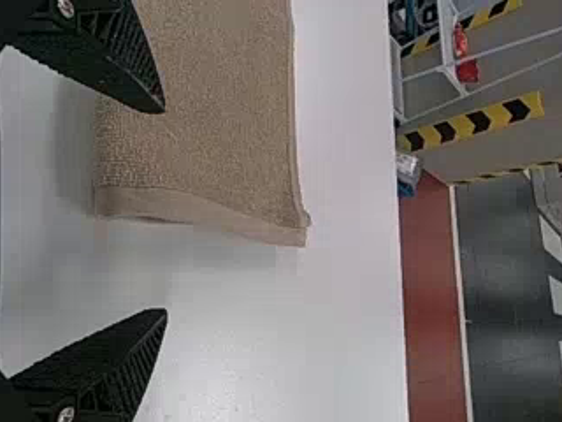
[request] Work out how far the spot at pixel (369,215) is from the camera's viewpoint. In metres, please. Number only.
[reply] 0.404
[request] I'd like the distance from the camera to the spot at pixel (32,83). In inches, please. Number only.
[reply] 7.9
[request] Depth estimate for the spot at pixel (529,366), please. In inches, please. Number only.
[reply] 148.2
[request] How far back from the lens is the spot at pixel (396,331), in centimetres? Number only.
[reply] 39.9
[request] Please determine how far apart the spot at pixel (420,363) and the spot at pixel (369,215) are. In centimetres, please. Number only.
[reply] 199.1
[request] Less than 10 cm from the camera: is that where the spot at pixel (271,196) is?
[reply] no
